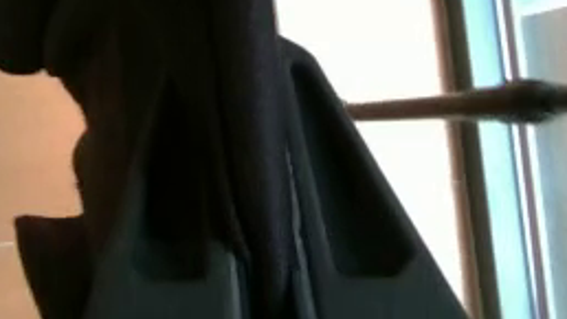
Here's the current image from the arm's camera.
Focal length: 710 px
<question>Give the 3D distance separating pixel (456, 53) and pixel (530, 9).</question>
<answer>roughly 6.9 inches</answer>
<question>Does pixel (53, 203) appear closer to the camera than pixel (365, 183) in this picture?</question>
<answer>no</answer>
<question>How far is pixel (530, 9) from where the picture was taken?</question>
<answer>roughly 55.6 inches</answer>
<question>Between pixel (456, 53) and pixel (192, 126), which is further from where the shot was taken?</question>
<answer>pixel (456, 53)</answer>
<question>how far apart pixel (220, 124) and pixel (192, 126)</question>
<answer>roughly 0.3 inches</answer>
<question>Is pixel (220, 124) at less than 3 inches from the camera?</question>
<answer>no</answer>
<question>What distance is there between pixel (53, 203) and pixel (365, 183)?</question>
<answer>roughly 44.8 inches</answer>
